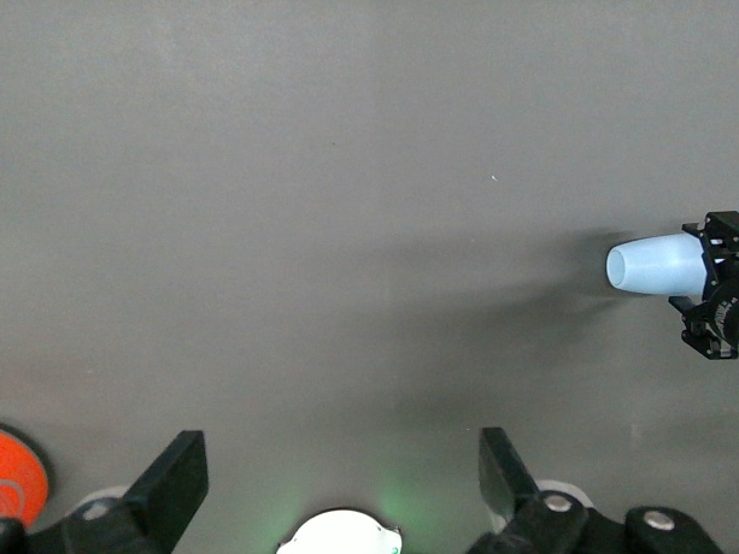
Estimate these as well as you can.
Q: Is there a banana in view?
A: No, there is no banana in view.
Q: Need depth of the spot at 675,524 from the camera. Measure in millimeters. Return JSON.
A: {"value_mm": 93}
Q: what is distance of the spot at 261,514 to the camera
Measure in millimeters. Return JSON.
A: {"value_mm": 670}
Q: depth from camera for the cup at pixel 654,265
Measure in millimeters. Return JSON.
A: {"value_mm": 494}
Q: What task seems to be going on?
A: Handling a cup with robot grippers
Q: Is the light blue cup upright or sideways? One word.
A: Sideways
